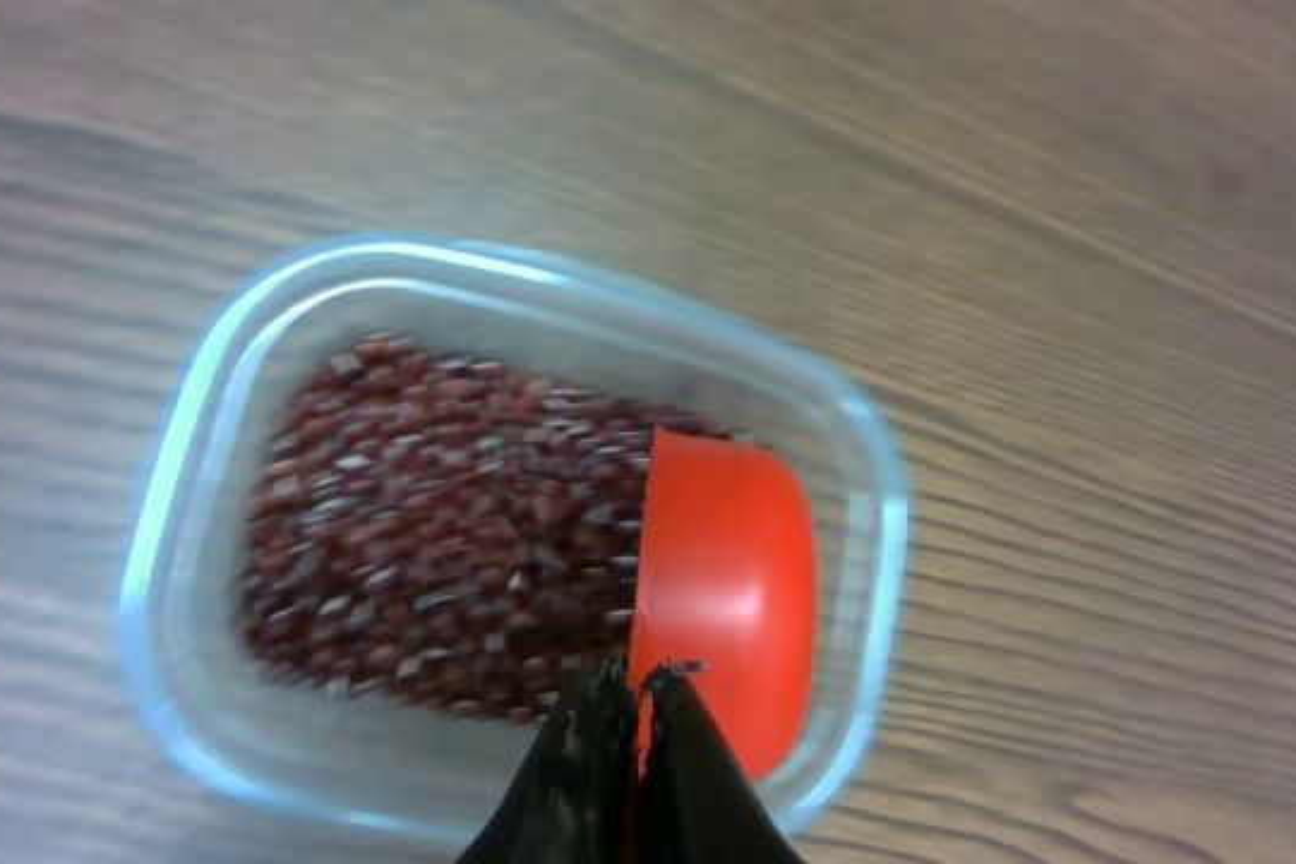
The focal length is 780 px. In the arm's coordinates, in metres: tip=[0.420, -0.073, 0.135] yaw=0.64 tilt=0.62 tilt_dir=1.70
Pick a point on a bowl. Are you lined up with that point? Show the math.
Bowl: pixel (366, 764)
Going straight down, the gripper lands at: (510, 605)
Offset right in the picture ≈ -0.034 m
Offset up in the picture ≈ -0.029 m
Picture right, in the arm's axes = (cos(yaw), sin(yaw)) = (cos(0.64), sin(0.64)) = (0.802, 0.597)
Picture up, in the arm's axes = (-sin(yaw), cos(yaw)) = (-0.597, 0.802)
Move = offset right * picture right + offset up * picture up = -0.034 * (0.802, 0.597) + (-0.029) * (-0.597, 0.802) = (-0.010, -0.044) m
Goal = tip + move = (0.420, -0.073) + (-0.010, -0.044) = (0.410, -0.117) m
Length of the move = sqrt((-0.010)^2 + (-0.044)^2) = 0.045 m
Lined up (within 0.02 m)? 0.045 >= 0.02, so no
